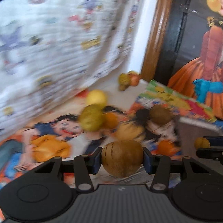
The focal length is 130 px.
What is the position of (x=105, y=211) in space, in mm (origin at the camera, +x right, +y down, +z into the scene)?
(-3, 41, 41)

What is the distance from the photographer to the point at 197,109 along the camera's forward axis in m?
0.492

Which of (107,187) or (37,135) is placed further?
(37,135)

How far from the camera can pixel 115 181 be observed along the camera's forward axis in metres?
0.166

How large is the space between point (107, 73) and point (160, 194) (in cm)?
39.4

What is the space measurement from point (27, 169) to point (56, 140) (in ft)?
0.270

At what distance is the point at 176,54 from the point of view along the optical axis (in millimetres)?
712

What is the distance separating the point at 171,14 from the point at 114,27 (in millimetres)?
593

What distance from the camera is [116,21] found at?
0.341 metres

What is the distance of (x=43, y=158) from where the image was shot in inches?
6.81

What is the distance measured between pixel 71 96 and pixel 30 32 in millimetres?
186

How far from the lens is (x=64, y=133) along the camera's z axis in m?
0.239

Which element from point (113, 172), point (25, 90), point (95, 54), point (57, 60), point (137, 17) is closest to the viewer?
point (113, 172)

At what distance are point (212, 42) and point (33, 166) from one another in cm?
103.2

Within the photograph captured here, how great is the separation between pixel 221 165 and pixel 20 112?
0.436 metres

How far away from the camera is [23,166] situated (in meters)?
0.147

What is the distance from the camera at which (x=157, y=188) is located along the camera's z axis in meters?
0.054

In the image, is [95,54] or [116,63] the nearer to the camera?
[95,54]

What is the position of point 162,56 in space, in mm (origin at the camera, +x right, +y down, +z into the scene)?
(335, -382, 761)

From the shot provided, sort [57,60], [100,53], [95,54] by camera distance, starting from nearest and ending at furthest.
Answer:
[57,60] → [95,54] → [100,53]

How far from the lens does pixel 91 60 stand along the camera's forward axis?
0.289m

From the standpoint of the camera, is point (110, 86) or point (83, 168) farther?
point (110, 86)

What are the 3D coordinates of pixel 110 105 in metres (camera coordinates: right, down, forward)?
(-0.001, -0.018, 0.377)
